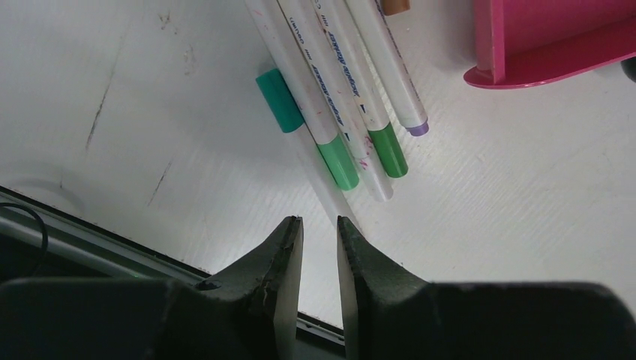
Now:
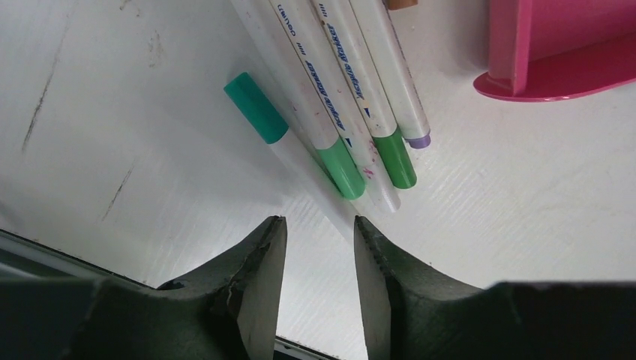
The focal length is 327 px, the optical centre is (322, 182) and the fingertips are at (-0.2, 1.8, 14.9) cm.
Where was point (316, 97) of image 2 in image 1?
[319, 97]
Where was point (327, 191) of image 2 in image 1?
[327, 182]
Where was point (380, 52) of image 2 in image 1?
[379, 53]
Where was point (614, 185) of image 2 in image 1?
[614, 166]
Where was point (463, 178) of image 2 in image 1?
[463, 163]
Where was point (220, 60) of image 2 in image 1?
[243, 65]
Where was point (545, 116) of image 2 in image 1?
[538, 103]
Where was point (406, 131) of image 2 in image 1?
[405, 121]
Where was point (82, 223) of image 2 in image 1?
[132, 209]
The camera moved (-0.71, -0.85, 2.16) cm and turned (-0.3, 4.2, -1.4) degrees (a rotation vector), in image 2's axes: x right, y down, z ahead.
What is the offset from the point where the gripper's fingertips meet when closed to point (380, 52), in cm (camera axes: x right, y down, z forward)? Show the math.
In image 1: (379, 53)
Lens distortion: small
Corrected for the turn = (379, 53) rotated by (0.3, -4.2, 1.4) degrees = (358, 53)
Shift in x = 358 - 380 = -22 px
Pixels from centre = 358 - 322 = 36 px
Depth = (focal length * move right - pixels from centre * move ahead) / shift = (327 * (-0.71) - 36 * 2.16) / (-22) = (-232.17 - 77.76) / (-22) = -309.93 / (-22) = 14.1 cm
Right of the camera = (x - centre x) * depth / focal length = (380 - 322) * 14.1 / 327 = 2.5 cm
Down from the camera = (y - centre y) * depth / focal length = (52 - 182) * 14.1 / 327 = -5.6 cm
Offset = (right, down, depth) - fingertips = (2.5, -5.6, 14.1) - (-0.2, 1.8, 14.9) = (2.7, -7.4, -0.8) cm
Between the fingers? no
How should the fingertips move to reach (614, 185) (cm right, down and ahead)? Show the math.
In image 1: (614, 166)
Lens distortion: small
Corrected for the turn = (614, 166) rotated by (0.3, -4.2, 1.4) degrees = (574, 172)
Shift in x = 574 - 614 = -40 px
Pixels from centre = 574 - 322 = 252 px
Depth = (focal length * move right - pixels from centre * move ahead) / shift = (327 * (-0.71) - 252 * 2.16) / (-40) = (-232.17 - 544.32) / (-40) = -776.49 / (-40) = 19.4 cm
Right of the camera: about 17.6 cm
Down from the camera: about 0.2 cm
Offset = (right, down, depth) - fingertips = (17.6, 0.2, 19.4) - (-0.2, 1.8, 14.9) = (17.8, -1.6, 4.5) cm
Between the fingers? no
